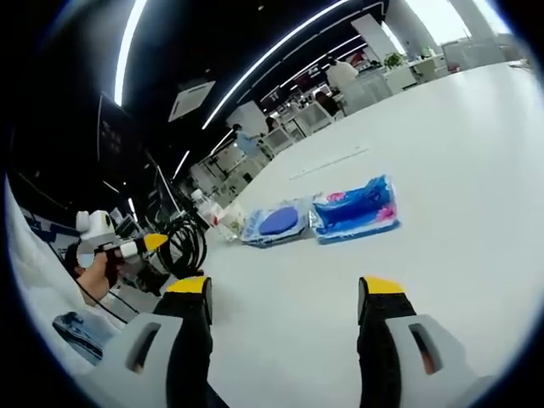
- What is the depth value of point (400, 252)? No need to be exact.
- 159mm
- How far is point (237, 167) to point (400, 252)? No need to be exact.
- 5084mm
- the depth at point (237, 167)? No need to be exact.
- 4961mm
- Which of point (237, 331) or point (223, 82) is the shorter distance from the camera?
- point (237, 331)
- Tell which is farther away: point (250, 212) or point (220, 324).
- point (250, 212)
- Estimate how far from the lens point (304, 83) is. No need to be exact.
- 2993mm
